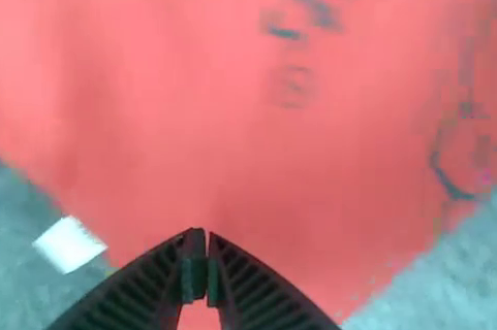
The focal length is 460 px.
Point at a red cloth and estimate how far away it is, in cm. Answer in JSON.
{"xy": [153, 75], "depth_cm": 14.5}
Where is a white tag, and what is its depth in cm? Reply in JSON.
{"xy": [69, 242], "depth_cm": 16.5}
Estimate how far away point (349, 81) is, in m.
0.145
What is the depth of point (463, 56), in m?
0.142
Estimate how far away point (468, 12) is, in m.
0.139
